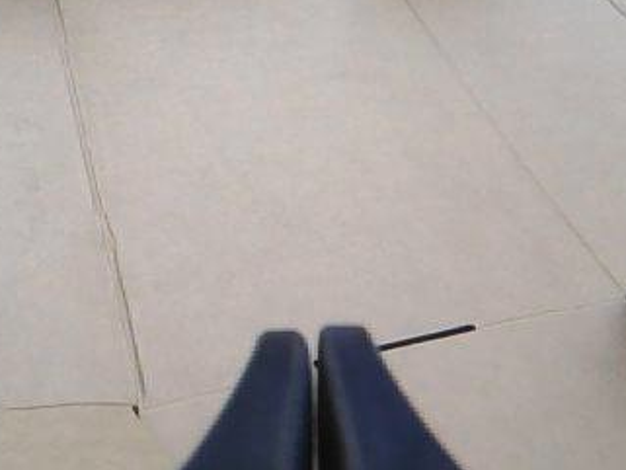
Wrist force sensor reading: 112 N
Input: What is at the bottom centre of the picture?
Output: It is a pair of dark blue gripper fingers.
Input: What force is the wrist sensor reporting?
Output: 112 N
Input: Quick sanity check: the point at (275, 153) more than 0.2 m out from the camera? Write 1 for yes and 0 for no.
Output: 1
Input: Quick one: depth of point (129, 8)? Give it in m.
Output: 0.487 m
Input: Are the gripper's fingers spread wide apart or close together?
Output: They are close together, with only a narrow gap between them.
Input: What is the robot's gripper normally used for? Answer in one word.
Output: Grasping
